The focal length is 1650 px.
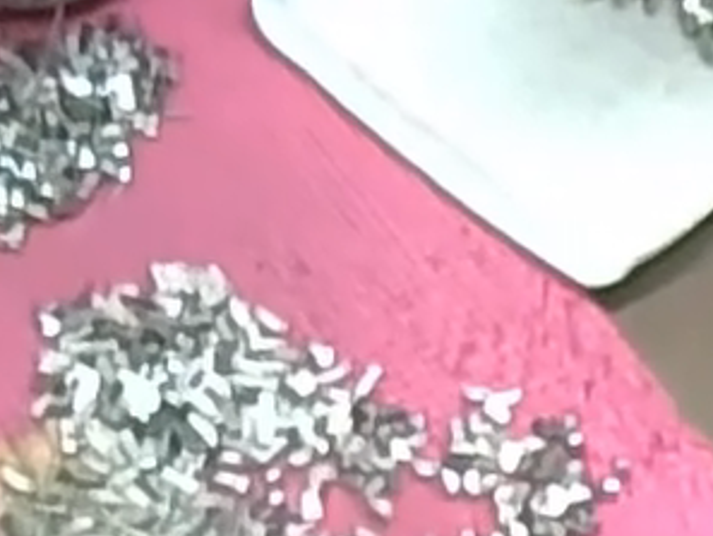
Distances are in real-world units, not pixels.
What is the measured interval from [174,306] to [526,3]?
153 mm

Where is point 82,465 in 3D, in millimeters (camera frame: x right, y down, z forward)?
(-65, 46, 388)

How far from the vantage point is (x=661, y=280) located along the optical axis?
17.01 inches

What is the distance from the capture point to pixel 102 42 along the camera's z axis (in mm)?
464

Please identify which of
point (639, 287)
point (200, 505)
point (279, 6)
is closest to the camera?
point (200, 505)

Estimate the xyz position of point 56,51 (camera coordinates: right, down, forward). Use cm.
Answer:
(-8.4, -6.1, 45.8)

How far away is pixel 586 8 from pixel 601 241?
0.095 metres

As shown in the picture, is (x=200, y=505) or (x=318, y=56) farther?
(x=318, y=56)

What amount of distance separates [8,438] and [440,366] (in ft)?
0.352

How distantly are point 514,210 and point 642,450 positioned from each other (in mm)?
76

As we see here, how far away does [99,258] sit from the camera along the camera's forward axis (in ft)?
1.401

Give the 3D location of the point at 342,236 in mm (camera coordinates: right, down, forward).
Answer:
(-4, -8, 436)

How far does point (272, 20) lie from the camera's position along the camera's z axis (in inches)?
18.54

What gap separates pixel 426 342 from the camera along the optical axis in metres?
0.416

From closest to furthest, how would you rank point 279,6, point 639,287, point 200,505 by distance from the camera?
point 200,505, point 639,287, point 279,6

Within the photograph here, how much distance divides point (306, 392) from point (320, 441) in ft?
0.043

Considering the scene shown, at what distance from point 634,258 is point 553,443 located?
58 millimetres

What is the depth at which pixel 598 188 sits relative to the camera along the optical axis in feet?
1.456

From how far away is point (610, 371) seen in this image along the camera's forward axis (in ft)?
1.353

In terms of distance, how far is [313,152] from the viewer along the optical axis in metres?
0.451

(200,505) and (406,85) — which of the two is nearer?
(200,505)

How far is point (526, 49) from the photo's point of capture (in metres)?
0.480
